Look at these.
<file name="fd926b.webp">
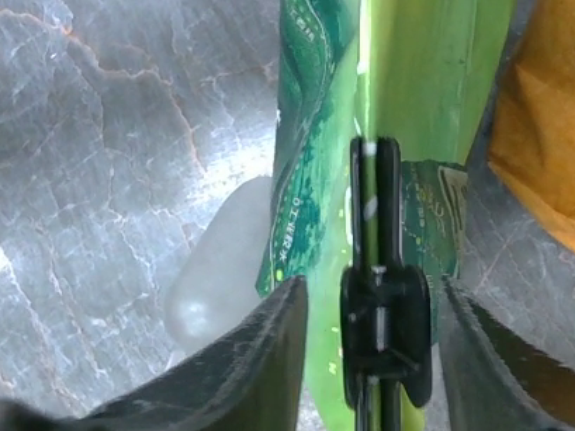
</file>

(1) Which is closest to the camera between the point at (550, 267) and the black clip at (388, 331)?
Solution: black clip at (388, 331)
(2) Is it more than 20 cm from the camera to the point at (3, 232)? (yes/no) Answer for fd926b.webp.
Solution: yes
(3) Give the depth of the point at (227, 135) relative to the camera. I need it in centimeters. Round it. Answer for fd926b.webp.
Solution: 40
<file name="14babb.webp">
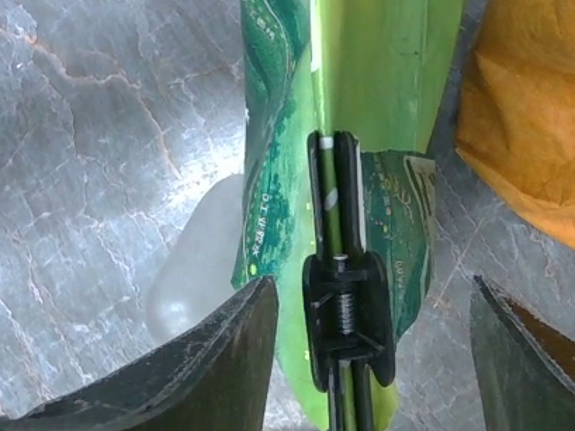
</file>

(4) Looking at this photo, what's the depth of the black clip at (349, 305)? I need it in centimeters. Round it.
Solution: 17
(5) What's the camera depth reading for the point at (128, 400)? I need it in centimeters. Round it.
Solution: 8
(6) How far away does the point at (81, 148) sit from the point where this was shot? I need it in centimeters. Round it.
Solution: 42
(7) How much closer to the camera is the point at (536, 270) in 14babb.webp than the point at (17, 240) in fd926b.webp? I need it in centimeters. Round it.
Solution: 8
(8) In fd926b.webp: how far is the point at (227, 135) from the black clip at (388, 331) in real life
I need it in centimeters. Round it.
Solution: 26
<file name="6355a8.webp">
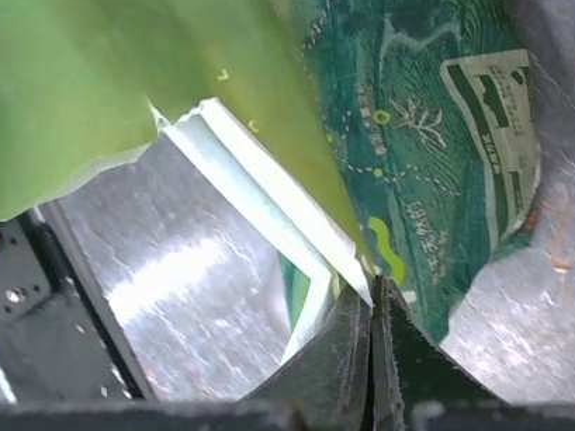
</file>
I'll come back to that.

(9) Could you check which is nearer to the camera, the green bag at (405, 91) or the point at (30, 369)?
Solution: green bag at (405, 91)
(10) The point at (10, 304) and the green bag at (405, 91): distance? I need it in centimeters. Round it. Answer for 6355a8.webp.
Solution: 41
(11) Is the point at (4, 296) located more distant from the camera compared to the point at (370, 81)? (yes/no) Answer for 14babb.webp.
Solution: yes
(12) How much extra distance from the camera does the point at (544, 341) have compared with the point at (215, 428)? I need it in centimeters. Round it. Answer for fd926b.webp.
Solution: 28
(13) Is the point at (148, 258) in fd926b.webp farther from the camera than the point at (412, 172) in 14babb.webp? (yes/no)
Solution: yes
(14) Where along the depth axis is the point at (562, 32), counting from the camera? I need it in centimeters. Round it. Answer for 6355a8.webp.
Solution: 27
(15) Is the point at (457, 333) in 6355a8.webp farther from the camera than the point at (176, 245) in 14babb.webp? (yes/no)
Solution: no
